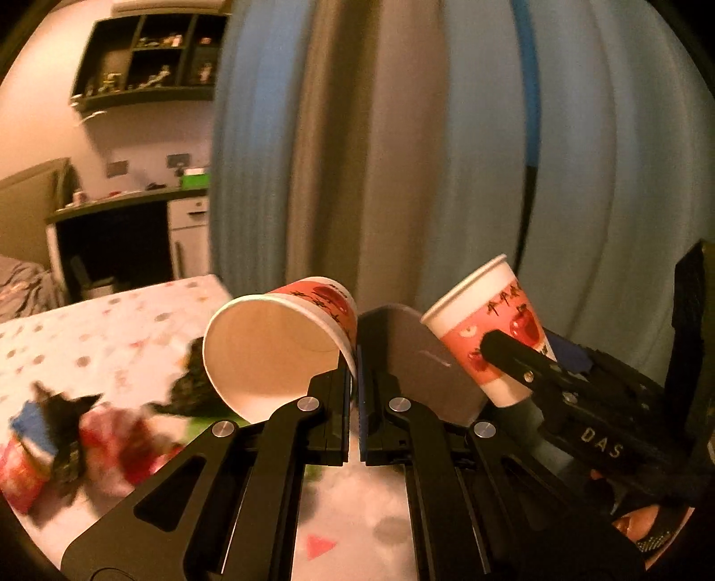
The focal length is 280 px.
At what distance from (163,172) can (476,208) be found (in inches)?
73.56

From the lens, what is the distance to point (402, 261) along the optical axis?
17.58 inches

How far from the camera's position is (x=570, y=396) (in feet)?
0.250

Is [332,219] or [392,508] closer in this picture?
[392,508]

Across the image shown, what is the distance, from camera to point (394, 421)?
0.242 feet

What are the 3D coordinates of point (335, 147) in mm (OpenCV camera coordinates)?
(-32, -237, 426)

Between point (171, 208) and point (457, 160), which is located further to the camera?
point (171, 208)

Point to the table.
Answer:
(112, 331)

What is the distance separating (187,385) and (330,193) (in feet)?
1.235

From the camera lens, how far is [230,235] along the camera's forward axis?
2.995 ft

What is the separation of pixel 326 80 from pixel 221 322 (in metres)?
0.444

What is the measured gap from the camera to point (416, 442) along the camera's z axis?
2.42 inches

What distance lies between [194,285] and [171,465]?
1.882 feet

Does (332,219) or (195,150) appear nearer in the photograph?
(332,219)

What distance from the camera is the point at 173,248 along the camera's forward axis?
1.140m

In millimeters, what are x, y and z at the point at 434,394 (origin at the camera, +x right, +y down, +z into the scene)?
(139, 189, 428)

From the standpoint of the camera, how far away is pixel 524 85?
0.227 metres

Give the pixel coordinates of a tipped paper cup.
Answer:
(273, 349)

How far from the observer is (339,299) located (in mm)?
128
